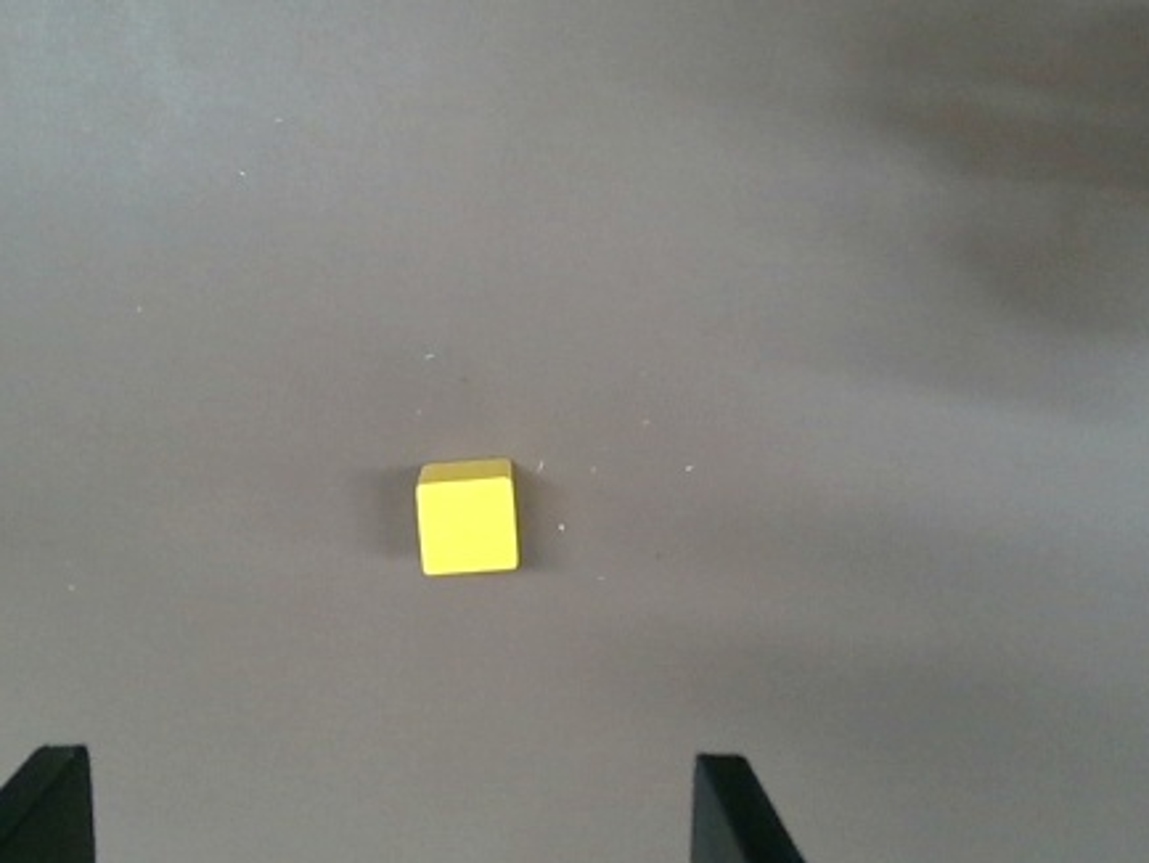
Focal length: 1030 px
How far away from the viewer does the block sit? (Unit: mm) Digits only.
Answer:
526
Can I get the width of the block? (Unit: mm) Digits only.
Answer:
53
